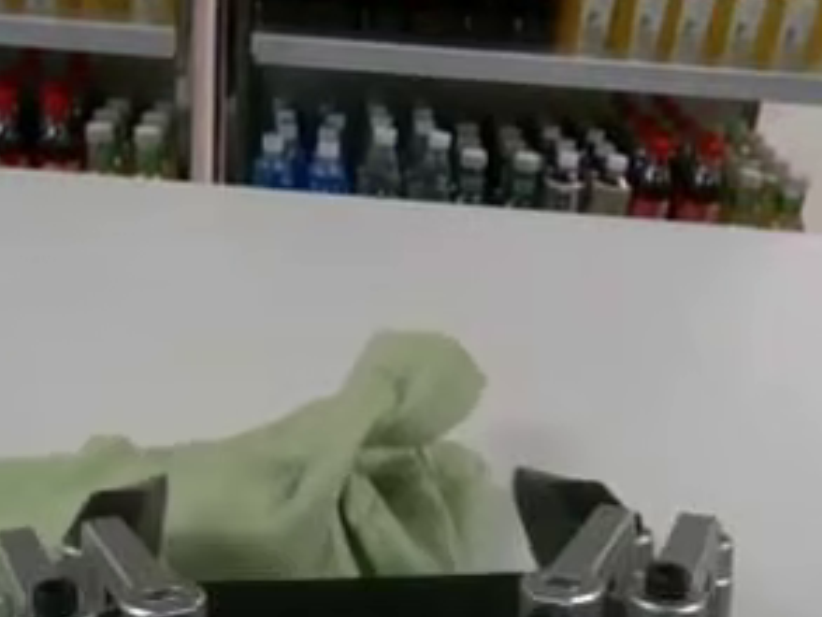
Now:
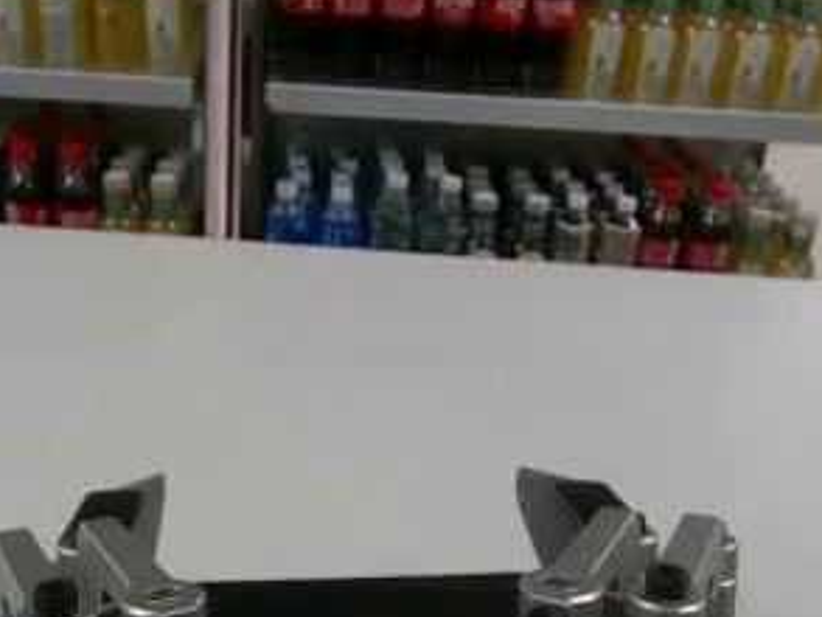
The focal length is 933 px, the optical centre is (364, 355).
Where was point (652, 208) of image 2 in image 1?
[642, 168]
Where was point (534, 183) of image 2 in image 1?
[523, 141]
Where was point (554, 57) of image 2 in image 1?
[545, 11]
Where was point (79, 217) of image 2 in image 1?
[62, 165]
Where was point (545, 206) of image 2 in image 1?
[534, 164]
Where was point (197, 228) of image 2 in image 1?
[183, 178]
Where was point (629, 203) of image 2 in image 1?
[620, 162]
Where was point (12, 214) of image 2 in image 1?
out of view
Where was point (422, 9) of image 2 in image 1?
out of view
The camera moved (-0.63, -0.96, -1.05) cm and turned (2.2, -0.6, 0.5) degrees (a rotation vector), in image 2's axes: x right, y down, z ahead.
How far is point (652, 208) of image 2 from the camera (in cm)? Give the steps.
In image 1: (642, 168)
Lens distortion: small
Corrected for the turn = (642, 168) rotated by (-2.2, 0.6, -0.5) degrees = (649, 202)
Disparity in y = 202 - 208 = -6 px, too small to triangulate
Depth by eye: about 141.3 cm
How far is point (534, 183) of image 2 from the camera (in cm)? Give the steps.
In image 1: (523, 141)
Lens distortion: small
Corrected for the turn = (523, 141) rotated by (-2.2, 0.6, -0.5) degrees = (530, 177)
Disparity in y = 177 - 183 = -6 px, too small to triangulate
Depth by eye: about 151.1 cm
